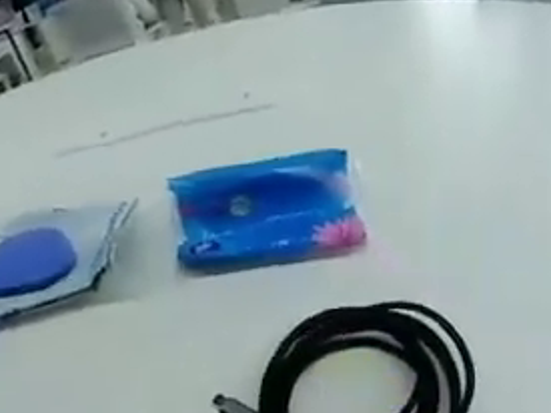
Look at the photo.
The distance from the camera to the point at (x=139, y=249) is 0.314 m.
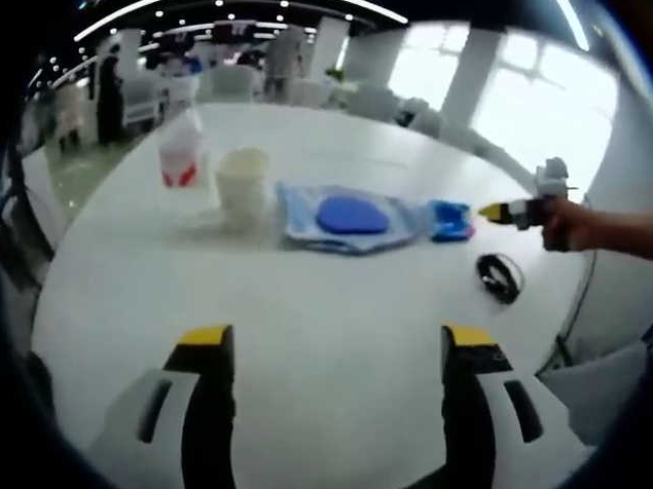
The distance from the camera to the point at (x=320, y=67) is 3.918 m.
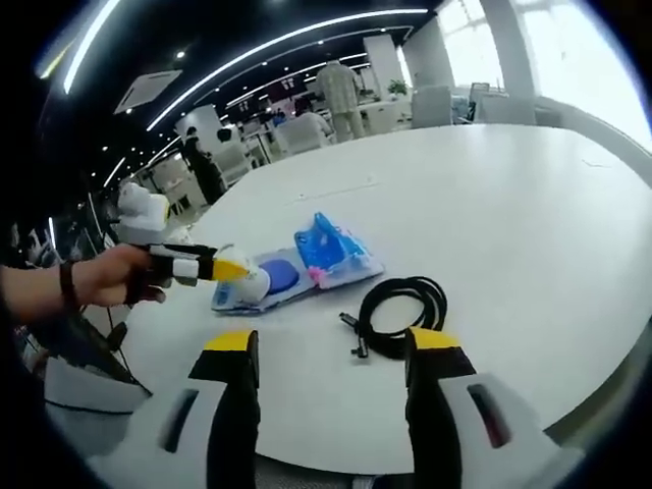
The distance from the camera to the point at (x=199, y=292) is 0.393 m.
